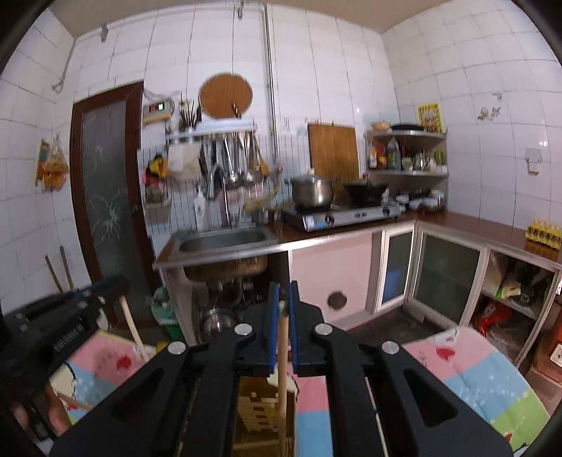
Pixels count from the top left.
Is the width of the pot located at (313, 191) above 10cm? (Y/N) Y.
how far away is the gas stove located at (313, 219) from the camera in this shot
Roughly is fine. 108cm.
